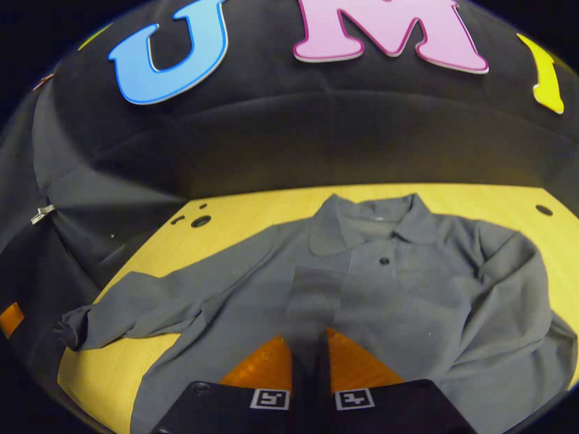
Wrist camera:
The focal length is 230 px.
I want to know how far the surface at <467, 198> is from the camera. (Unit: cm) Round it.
about 37 cm
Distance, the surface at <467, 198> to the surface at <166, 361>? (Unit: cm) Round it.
about 62 cm
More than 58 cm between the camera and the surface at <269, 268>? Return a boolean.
false
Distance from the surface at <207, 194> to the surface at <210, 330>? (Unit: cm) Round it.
about 42 cm
